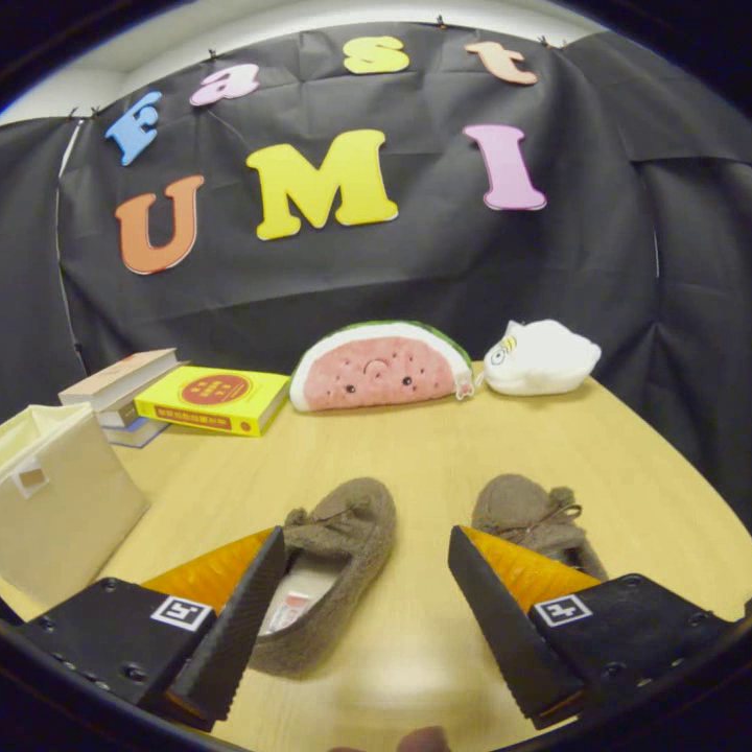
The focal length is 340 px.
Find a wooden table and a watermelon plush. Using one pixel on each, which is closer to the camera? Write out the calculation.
Wooden table: pixel (429, 449), depth ≈ 43.5 cm
Watermelon plush: pixel (379, 368), depth ≈ 53.9 cm
Comparison: 43.5 < 53.9
Answer: wooden table
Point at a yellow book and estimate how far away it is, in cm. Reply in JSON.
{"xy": [212, 400], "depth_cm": 53.4}
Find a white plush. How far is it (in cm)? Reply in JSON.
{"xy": [539, 358], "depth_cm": 49.1}
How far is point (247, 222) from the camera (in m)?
0.732
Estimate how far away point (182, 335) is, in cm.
84.5
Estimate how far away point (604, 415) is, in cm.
43.1
